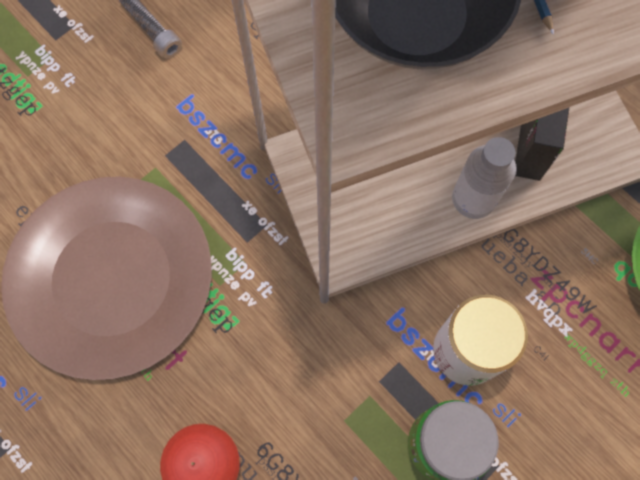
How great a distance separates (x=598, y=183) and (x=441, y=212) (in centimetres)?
18.1

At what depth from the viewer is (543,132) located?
758 millimetres

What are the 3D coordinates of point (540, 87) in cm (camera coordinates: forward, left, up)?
(51.6, -15.3, 10.6)

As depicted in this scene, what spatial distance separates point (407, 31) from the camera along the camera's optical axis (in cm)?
52.5

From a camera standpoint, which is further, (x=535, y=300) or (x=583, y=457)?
(x=535, y=300)

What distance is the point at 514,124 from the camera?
0.520m

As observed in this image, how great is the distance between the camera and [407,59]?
20.12 inches

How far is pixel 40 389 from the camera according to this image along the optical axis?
78.8cm

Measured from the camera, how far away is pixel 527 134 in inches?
31.52

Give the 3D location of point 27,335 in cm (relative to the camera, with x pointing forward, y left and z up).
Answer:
(78.8, 31.0, -10.1)

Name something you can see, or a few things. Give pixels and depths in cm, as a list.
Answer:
- jar [453,441]: 67.5 cm
- can [480,340]: 69.0 cm

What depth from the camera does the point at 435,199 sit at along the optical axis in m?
0.832

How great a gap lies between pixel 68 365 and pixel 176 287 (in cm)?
13.7

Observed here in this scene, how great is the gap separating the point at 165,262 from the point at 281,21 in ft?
1.222

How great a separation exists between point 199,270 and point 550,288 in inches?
15.16

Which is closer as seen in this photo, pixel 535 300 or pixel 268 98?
pixel 535 300

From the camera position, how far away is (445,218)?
0.825 metres

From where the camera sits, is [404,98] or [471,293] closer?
[404,98]
